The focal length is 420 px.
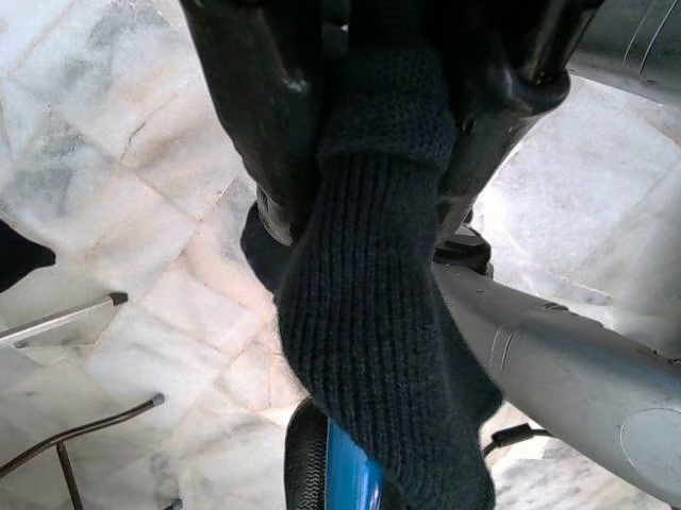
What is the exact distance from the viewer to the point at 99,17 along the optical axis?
0.736m

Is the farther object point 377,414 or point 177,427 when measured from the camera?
point 177,427

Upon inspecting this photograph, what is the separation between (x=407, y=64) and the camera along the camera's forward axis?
2.38 inches

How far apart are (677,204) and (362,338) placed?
3.663ft

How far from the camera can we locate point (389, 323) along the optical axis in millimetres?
57

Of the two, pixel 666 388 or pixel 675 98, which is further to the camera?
pixel 675 98

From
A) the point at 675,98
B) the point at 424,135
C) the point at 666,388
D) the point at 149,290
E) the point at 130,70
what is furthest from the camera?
the point at 149,290

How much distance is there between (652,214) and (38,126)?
1265mm

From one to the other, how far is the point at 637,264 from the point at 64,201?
1244 mm

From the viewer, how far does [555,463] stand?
116.2 cm

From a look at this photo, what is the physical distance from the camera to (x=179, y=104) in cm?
79.1

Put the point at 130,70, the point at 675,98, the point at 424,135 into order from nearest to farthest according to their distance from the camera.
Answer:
the point at 424,135, the point at 675,98, the point at 130,70

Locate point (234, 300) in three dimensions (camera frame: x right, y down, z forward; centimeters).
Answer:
(-23.3, 9.3, 95.2)

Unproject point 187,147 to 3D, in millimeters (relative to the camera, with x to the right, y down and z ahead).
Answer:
(-292, -217, 821)

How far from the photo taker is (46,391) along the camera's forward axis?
1.044 meters

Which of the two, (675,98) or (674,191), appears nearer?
(675,98)

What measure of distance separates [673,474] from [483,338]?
0.413 ft

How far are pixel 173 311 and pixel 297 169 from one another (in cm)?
97.1

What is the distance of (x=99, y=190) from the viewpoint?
0.850 m

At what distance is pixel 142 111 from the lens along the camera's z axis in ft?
2.605

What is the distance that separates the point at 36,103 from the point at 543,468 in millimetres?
1486

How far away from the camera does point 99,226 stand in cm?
87.8

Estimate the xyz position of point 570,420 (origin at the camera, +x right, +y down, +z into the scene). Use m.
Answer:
(0.145, 0.101, 0.259)
